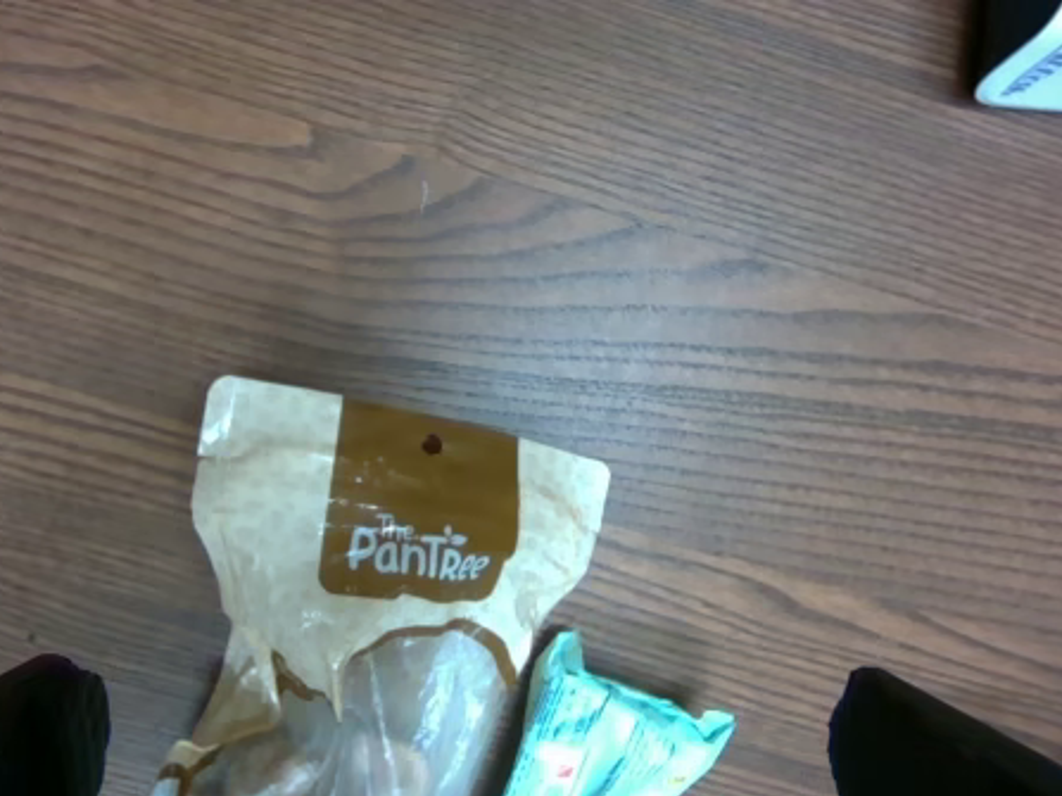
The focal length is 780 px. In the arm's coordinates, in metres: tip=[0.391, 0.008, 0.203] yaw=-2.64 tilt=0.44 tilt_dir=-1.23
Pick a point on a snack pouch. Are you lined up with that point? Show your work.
Snack pouch: pixel (397, 523)
Going straight down, the gripper lands at: (422, 523)
Offset right in the picture ~ -0.008 m
Offset up in the picture ~ 0.000 m
Picture right, in the arm's axes = (cos(yaw), sin(yaw)) = (cos(-2.64), sin(-2.64)) = (-0.877, -0.481)
Picture up, in the arm's axes = (-sin(yaw), cos(yaw)) = (0.481, -0.877)
Move = offset right * picture right + offset up * picture up = -0.008 * (-0.877, -0.481) + 0.000 * (0.481, -0.877) = (0.007, 0.004) m
Goal = tip + move = (0.391, 0.008) + (0.007, 0.004) = (0.398, 0.012) m
Distance to move = sqrt(0.007**2 + 0.004**2) = 0.008 m
Lined up (within 0.02 m)? 0.008 < 0.02, so yes
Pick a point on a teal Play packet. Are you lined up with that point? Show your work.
Teal Play packet: pixel (618, 749)
Going straight down, the gripper lands at: (422, 523)
Offset right in the picture ~ 0.071 m
Offset up in the picture ~ -0.085 m
Picture right, in the arm's axes = (cos(yaw), sin(yaw)) = (cos(-2.64), sin(-2.64)) = (-0.877, -0.481)
Picture up, in the arm's axes = (-sin(yaw), cos(yaw)) = (0.481, -0.877)
Move = offset right * picture right + offset up * picture up = 0.071 * (-0.877, -0.481) + (-0.085) * (0.481, -0.877) = (-0.103, 0.040) m
Goal = tip + move = (0.391, 0.008) + (-0.103, 0.040) = (0.288, 0.048) m
Distance to move = sqrt((-0.103)**2 + 0.040**2) = 0.110 m
Lined up (within 0.02 m)? 0.110 >= 0.02, so no
